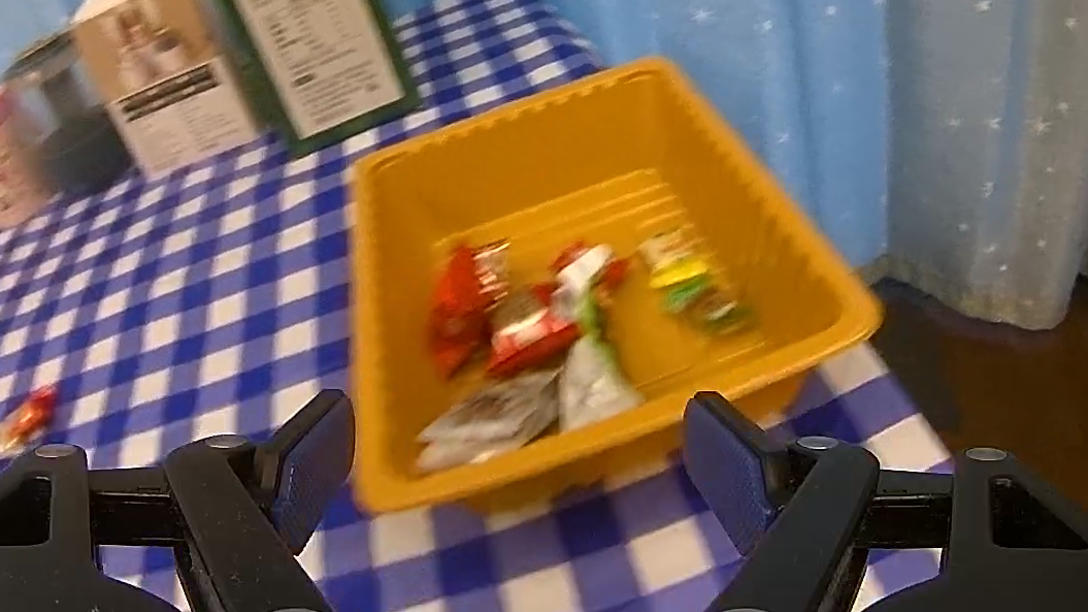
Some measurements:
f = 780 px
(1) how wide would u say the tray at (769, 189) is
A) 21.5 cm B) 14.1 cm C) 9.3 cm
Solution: A)
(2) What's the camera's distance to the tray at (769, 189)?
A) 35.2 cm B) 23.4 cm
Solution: A)
